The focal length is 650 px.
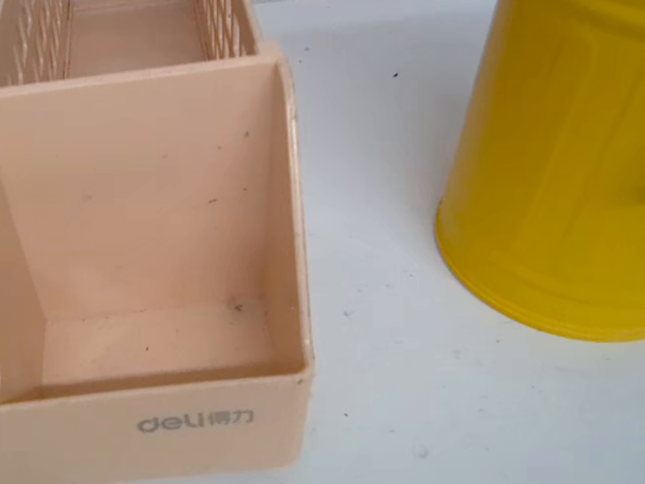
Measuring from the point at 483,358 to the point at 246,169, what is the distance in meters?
0.103

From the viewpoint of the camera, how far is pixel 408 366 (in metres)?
0.230

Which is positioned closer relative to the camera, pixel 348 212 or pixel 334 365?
pixel 334 365

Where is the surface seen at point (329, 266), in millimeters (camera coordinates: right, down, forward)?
(1, 9, 259)

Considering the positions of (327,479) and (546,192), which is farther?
(546,192)

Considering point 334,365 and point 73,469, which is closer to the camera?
point 73,469

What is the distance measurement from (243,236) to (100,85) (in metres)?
0.067

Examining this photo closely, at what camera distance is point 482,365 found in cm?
23.3

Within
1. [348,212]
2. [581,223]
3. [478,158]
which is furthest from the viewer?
[348,212]

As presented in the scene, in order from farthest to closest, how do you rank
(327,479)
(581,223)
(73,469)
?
(581,223)
(327,479)
(73,469)

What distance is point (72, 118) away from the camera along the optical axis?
0.166 m

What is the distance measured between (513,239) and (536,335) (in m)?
0.034

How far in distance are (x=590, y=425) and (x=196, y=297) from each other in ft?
0.415

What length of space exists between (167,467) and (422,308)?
0.362 ft

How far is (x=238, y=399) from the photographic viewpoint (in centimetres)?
16.4

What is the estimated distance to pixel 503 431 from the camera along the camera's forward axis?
217 millimetres

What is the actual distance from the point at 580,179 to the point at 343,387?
0.088m

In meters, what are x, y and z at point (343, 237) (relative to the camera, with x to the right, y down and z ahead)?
(0.006, -0.001, 0.271)

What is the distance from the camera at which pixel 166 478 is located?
0.621 feet

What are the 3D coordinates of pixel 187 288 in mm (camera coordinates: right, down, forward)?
(-46, 15, 219)

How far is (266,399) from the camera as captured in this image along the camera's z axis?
167 mm

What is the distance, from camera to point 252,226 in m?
0.208

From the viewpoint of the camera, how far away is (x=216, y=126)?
0.179m
